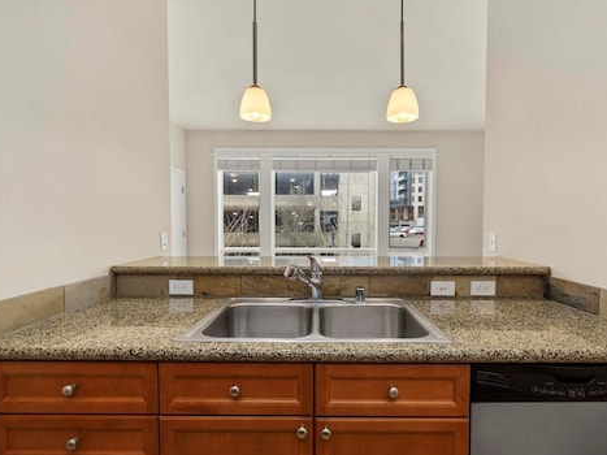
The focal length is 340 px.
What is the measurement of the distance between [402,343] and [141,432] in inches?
31.8

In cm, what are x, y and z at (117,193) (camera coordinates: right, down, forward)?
(-88, -16, 166)

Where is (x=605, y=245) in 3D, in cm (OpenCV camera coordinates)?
(106, 6, 117)

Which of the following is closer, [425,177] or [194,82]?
[194,82]

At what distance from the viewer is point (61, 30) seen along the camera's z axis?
4.25ft

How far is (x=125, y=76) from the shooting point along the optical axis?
5.61 feet

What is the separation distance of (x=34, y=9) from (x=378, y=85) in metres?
2.86

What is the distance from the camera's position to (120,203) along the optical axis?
1.68 metres

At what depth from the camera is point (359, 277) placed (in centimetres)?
160

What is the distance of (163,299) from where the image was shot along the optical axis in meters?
1.62

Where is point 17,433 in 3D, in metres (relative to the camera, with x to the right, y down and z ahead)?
(-0.83, 0.60, 1.02)

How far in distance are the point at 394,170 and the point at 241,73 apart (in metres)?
2.76

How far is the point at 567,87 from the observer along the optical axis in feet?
4.45

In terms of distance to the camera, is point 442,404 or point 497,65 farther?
point 497,65

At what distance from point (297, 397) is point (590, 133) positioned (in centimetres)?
138

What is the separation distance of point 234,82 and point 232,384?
3058mm

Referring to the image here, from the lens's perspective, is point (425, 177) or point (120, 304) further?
point (425, 177)

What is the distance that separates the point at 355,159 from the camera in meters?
5.08

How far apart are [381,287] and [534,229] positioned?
78 centimetres

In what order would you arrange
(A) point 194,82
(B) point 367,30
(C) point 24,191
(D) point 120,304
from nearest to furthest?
(C) point 24,191, (D) point 120,304, (B) point 367,30, (A) point 194,82

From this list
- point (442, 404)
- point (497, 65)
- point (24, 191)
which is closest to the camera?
point (442, 404)

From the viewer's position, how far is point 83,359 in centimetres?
101

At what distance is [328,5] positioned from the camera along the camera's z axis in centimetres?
220
